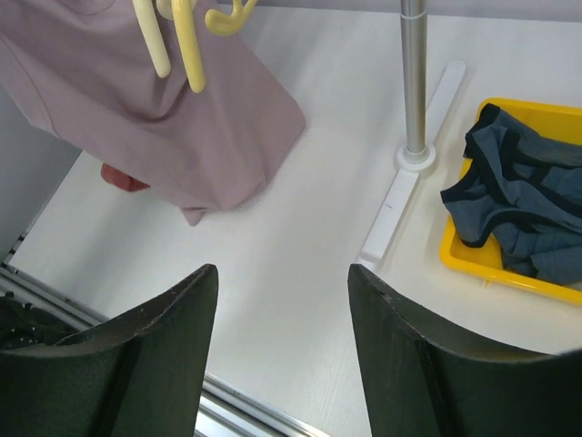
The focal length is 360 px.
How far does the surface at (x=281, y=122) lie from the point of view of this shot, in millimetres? Close to 569 mm.
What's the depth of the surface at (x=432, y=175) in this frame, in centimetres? I'd estimate 52.4 cm.
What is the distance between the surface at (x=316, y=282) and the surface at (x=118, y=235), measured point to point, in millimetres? My estimate is 370 mm.
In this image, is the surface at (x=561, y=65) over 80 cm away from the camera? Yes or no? no
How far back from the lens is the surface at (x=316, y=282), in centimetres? 50.6 cm or so.
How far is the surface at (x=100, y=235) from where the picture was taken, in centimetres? I'd say 64.3 cm.
